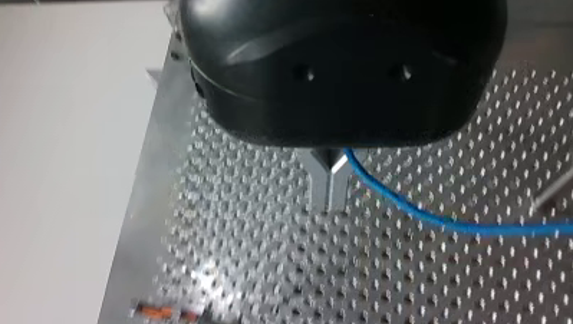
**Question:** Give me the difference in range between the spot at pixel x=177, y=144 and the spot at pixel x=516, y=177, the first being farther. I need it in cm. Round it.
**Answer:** 7 cm.

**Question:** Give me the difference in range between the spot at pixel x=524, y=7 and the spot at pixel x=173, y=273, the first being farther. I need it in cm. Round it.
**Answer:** 9 cm.

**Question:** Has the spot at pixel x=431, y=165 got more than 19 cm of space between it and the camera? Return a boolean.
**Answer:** True

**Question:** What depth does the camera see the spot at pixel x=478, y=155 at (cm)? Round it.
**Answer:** 43 cm.

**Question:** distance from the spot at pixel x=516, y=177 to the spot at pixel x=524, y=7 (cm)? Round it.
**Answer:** 22 cm.

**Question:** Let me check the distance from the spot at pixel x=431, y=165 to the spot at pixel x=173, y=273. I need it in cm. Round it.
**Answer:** 28 cm.

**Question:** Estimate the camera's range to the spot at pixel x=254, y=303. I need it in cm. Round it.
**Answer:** 40 cm.

